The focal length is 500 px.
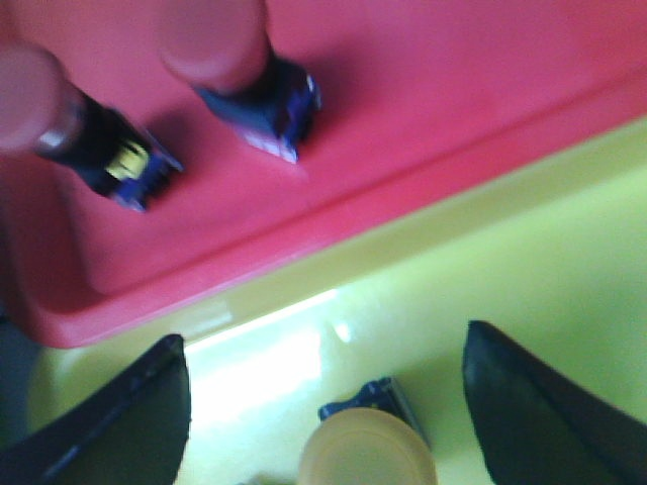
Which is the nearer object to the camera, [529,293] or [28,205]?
[529,293]

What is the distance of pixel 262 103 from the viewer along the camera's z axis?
0.613 feet

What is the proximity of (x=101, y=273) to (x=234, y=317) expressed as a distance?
0.07 metres

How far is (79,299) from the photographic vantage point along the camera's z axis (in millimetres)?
222

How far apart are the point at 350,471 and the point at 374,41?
183mm

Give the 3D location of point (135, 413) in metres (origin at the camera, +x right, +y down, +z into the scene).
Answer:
(-0.032, 0.032, 0.086)

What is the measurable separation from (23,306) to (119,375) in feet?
0.47

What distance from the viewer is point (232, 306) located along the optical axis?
209mm

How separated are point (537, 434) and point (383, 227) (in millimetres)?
118

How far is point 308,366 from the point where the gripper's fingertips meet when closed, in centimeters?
10.5

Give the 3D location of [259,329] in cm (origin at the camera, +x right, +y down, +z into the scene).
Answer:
(-2.7, 4.4, 22.3)

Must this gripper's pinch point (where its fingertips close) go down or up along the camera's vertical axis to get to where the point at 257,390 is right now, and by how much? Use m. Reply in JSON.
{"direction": "down", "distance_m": 0.038}

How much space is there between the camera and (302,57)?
0.787 ft

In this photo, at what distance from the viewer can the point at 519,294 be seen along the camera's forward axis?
20.7cm

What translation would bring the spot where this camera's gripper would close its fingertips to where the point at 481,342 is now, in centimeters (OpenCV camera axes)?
(3.0, -0.9, -1.3)

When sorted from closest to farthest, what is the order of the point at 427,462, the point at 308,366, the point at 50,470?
1. the point at 50,470
2. the point at 427,462
3. the point at 308,366

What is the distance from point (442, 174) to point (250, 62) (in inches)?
3.25

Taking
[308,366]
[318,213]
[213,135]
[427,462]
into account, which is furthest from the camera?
[213,135]

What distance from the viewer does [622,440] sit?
0.07 meters

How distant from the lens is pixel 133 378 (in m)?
0.09

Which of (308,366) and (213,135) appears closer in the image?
(308,366)

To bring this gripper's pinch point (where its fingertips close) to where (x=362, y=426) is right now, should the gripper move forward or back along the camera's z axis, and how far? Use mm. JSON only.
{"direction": "forward", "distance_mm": 23}

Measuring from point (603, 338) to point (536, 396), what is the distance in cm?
14.1

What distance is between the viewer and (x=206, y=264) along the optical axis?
0.20 metres

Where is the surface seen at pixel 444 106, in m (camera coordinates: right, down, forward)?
(0.056, -0.056, 0.224)

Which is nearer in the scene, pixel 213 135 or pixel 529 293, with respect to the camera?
pixel 529 293

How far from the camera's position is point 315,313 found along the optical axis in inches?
8.66
